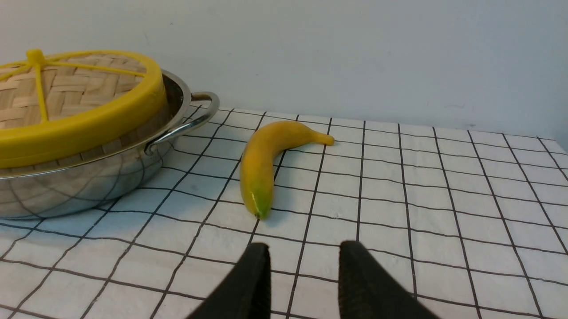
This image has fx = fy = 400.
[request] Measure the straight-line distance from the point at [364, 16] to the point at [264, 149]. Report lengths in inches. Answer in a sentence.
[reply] It's about 8.7 inches.
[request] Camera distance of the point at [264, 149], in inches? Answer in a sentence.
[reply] Its depth is about 17.5 inches.
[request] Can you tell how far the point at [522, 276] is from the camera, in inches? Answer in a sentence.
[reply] It's 13.4 inches away.
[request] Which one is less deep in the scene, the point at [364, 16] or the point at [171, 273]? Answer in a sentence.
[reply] That would be the point at [171, 273].
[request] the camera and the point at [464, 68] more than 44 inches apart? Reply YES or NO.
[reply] NO
